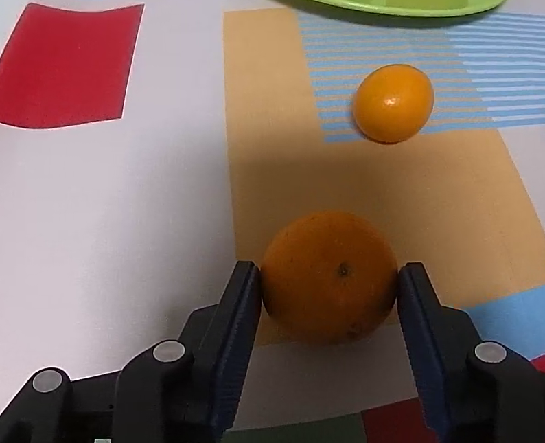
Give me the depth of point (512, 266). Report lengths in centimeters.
14.6 cm

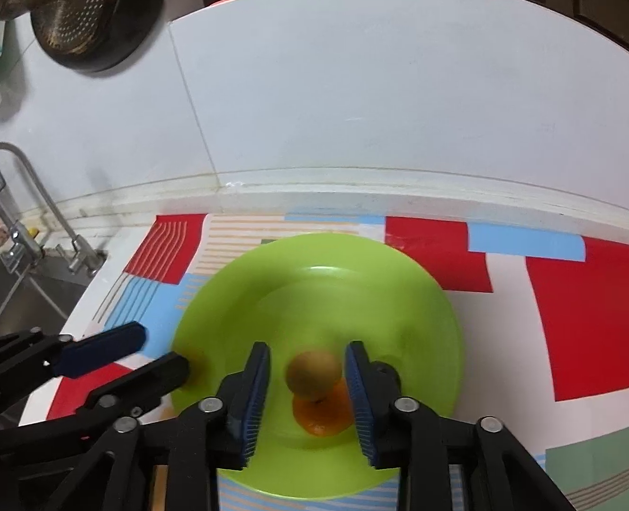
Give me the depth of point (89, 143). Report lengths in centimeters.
30.0 cm

